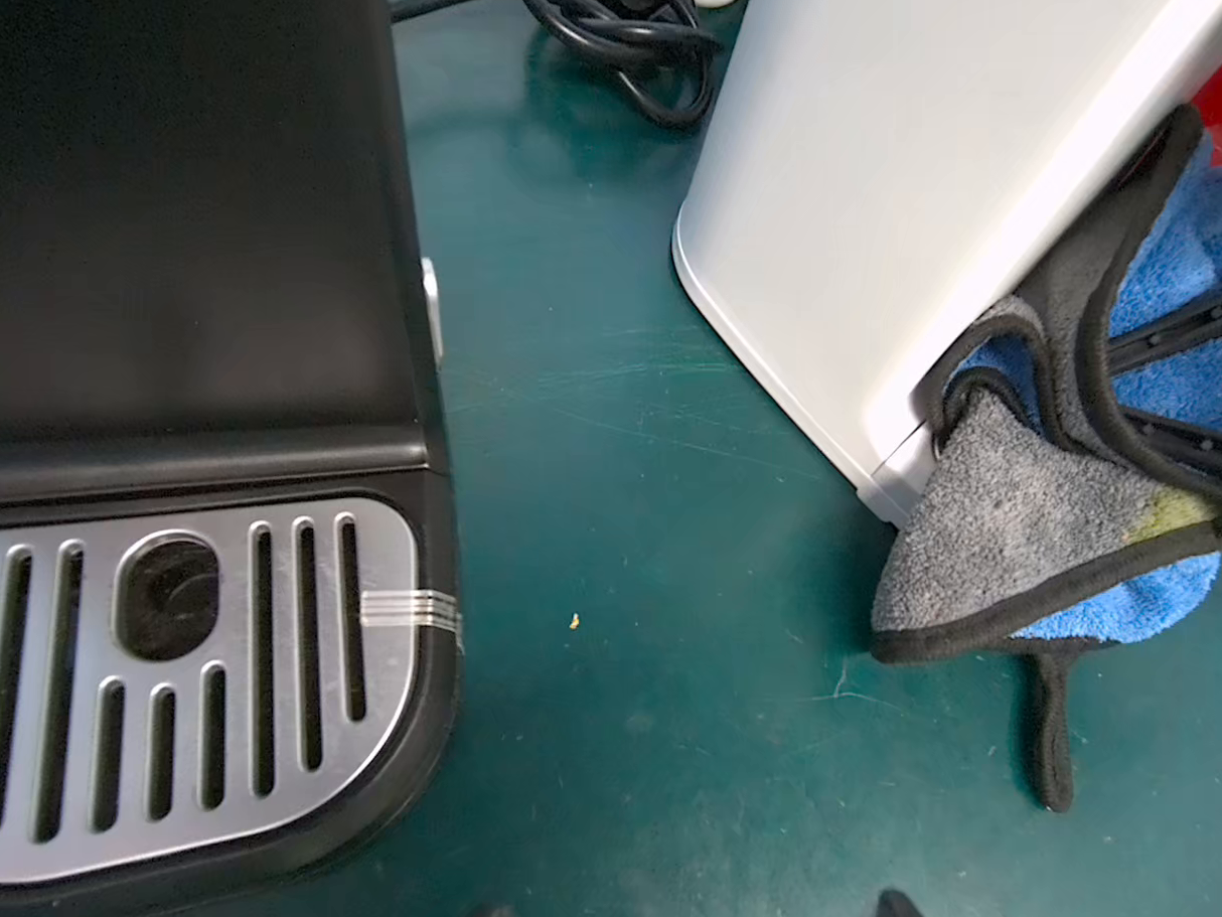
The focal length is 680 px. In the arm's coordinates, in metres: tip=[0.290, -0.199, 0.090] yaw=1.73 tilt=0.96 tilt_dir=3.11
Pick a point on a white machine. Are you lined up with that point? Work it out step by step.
White machine: pixel (984, 23)
Spot straight below the gripper: (606, 864)
Error right in the picture: about 0.050 m
Error up in the picture: about 0.140 m
Picture right, in the arm's axes = (cos(yaw), sin(yaw)) = (cos(1.73), sin(1.73)) = (-0.159, 0.987)
Picture up, in the arm's axes = (-sin(yaw), cos(yaw)) = (-0.987, -0.159)
Move = error right * picture right + error up * picture up = 0.050 * (-0.159, 0.987) + 0.140 * (-0.987, -0.159) = (-0.146, 0.027) m
Target = tip + move = (0.290, -0.199) + (-0.146, 0.027) = (0.144, -0.172) m
Distance to move = sqrt((-0.146)^2 + 0.027^2) = 0.148 m
Lined up (within 0.02 m)? 0.148 >= 0.02, so no
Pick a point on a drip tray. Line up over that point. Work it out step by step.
Drip tray: pixel (126, 690)
Spot straight below the gripper: (606, 864)
Error right in the picture: about -0.104 m
Error up in the picture: about 0.031 m
Picture right, in the arm's axes = (cos(yaw), sin(yaw)) = (cos(1.73), sin(1.73)) = (-0.159, 0.987)
Picture up, in the arm's axes = (-sin(yaw), cos(yaw)) = (-0.987, -0.159)
Move = error right * picture right + error up * picture up = -0.104 * (-0.159, 0.987) + 0.031 * (-0.987, -0.159) = (-0.014, -0.108) m
Target = tip + move = (0.290, -0.199) + (-0.014, -0.108) = (0.276, -0.307) m
Distance to move = sqrt((-0.014)^2 + (-0.108)^2) = 0.109 m
Lined up to begin with (within 0.02 m)? 0.109 >= 0.02, so no
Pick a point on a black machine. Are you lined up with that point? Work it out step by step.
Black machine: pixel (86, 325)
Spot straight below the gripper: (606, 864)
Error right in the picture: about -0.111 m
Error up in the picture: about 0.085 m
Picture right, in the arm's axes = (cos(yaw), sin(yaw)) = (cos(1.73), sin(1.73)) = (-0.159, 0.987)
Picture up, in the arm's axes = (-sin(yaw), cos(yaw)) = (-0.987, -0.159)
Move = error right * picture right + error up * picture up = -0.111 * (-0.159, 0.987) + 0.085 * (-0.987, -0.159) = (-0.066, -0.123) m
Target = tip + move = (0.290, -0.199) + (-0.066, -0.123) = (0.224, -0.322) m
Distance to move = sqrt((-0.066)^2 + (-0.123)^2) = 0.140 m
Lined up (within 0.02 m)? 0.140 >= 0.02, so no
